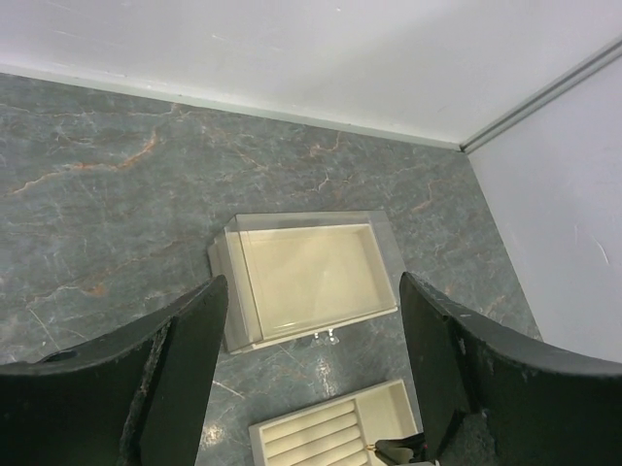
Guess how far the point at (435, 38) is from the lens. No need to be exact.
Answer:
61 cm.
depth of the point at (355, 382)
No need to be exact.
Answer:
53 cm.
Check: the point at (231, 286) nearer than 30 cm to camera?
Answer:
No.
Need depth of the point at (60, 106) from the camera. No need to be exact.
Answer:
45 cm.
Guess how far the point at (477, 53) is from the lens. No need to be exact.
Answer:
67 cm.
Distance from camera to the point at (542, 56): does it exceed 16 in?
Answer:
Yes.
